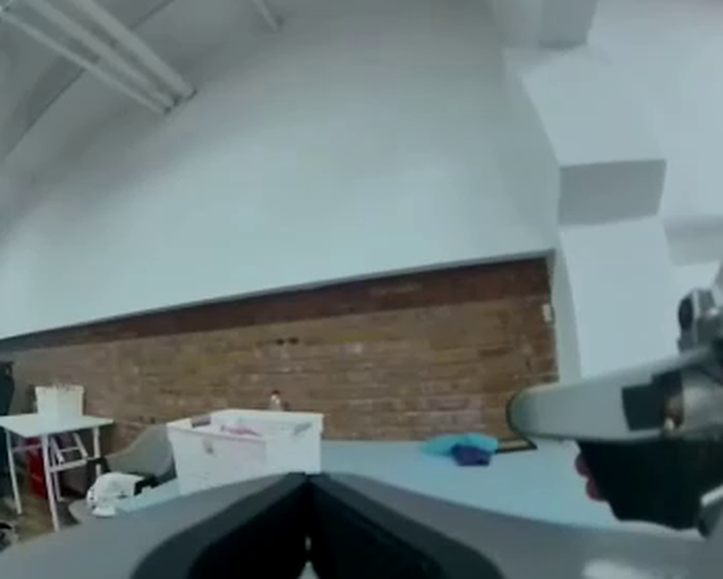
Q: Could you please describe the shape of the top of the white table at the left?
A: The top of the white table is flat and rectangular.
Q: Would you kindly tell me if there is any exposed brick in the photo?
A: Yes, part of the wall is exposed brick.
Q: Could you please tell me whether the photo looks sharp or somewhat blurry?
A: The photo looks somewhat soft and blurry.
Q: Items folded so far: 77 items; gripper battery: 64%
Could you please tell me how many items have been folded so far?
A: 77 items
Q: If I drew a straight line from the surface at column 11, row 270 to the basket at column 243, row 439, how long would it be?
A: 3.69 meters
